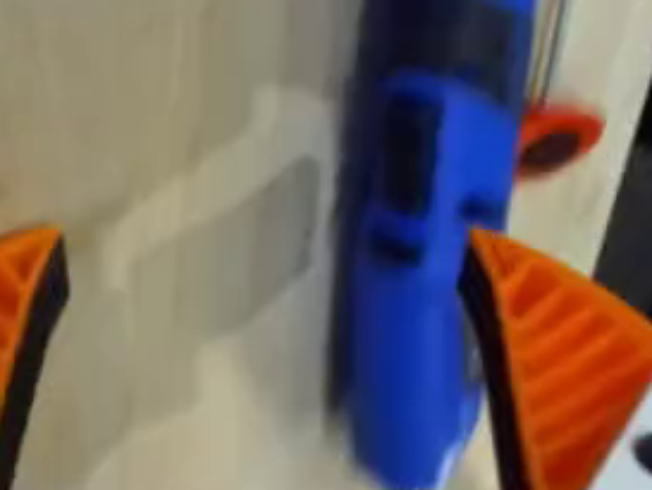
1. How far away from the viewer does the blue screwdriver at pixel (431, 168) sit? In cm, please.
21
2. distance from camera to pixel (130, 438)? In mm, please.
229
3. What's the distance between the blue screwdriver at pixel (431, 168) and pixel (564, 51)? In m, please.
0.11
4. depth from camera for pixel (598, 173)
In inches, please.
14
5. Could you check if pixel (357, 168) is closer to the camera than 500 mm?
Yes.
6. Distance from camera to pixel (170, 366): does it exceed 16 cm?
Yes.
